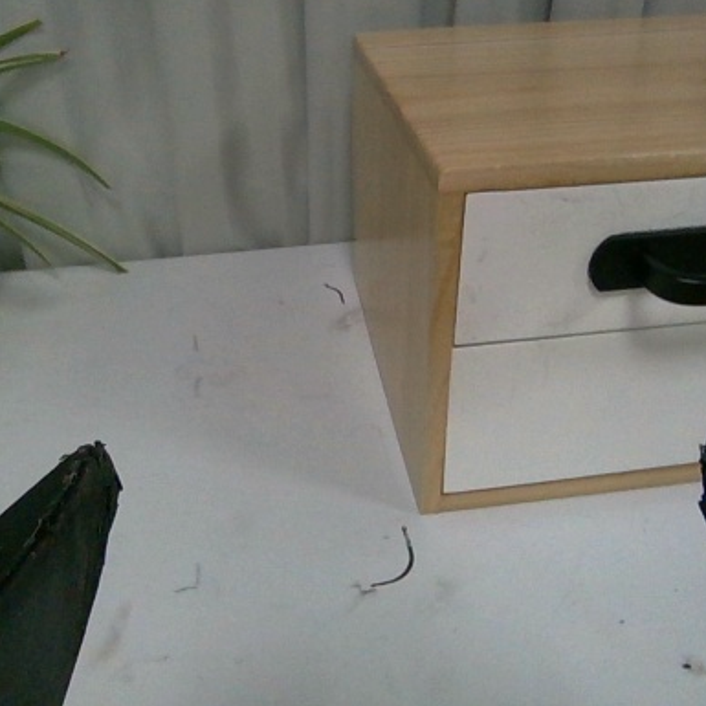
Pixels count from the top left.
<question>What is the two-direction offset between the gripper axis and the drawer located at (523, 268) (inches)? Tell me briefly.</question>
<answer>Go 3.3 inches to the right and 3.6 inches down.</answer>
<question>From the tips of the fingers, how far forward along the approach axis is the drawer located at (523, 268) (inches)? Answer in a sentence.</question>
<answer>Measured along the approach axis, the fingertips are short of the drawer located at (523, 268) by 8.3 inches.</answer>
